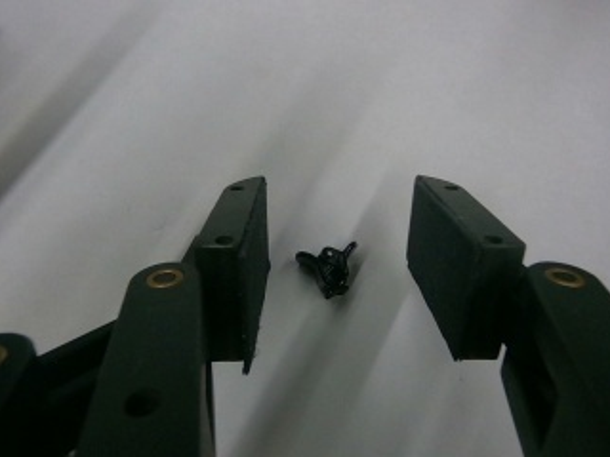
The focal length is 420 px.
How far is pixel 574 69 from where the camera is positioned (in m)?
0.139

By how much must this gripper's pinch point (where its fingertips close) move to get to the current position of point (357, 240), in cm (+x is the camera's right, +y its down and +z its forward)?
(0.4, 0.2, 0.8)

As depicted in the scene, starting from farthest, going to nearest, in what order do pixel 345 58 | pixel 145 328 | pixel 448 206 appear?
pixel 345 58, pixel 448 206, pixel 145 328

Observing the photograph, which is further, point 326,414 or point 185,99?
point 185,99

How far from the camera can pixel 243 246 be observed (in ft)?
0.235

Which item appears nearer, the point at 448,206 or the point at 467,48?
the point at 448,206

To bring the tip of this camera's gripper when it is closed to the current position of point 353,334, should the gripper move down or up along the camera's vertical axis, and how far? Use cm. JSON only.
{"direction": "down", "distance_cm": 2.7}

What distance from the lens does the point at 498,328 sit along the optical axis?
76mm

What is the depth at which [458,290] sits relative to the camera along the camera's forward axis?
0.079 metres

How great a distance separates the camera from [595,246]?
0.401ft

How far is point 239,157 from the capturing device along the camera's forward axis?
0.125 m

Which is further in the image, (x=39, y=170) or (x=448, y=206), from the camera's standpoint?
(x=39, y=170)

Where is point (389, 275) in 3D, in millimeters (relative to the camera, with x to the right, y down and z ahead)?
(24, 13, 117)

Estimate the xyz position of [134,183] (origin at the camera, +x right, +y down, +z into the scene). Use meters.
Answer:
(-0.050, -0.013, 0.121)

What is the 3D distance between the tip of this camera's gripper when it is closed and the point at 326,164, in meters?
0.026

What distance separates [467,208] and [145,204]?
0.086m

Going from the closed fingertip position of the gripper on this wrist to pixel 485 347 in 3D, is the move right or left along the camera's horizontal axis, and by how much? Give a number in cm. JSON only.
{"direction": "right", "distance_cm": 2.2}

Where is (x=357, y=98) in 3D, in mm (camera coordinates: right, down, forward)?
(17, -42, 132)

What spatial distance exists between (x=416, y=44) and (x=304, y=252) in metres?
0.082

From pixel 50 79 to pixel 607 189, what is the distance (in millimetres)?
177

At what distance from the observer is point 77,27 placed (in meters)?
0.134

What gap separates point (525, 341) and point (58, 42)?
0.504 feet

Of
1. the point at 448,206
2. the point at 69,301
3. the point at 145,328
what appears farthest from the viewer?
the point at 69,301

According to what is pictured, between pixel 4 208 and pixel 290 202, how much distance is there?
8.1 cm

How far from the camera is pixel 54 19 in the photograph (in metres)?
0.134

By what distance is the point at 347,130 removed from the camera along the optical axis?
12.9cm

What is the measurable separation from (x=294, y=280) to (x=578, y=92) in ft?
0.376
